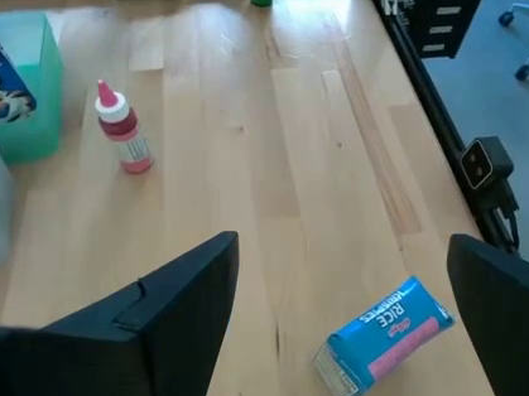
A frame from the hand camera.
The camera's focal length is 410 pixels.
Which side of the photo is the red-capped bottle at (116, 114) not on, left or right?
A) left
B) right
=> B) right
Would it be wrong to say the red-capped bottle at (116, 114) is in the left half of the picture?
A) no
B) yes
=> A) no
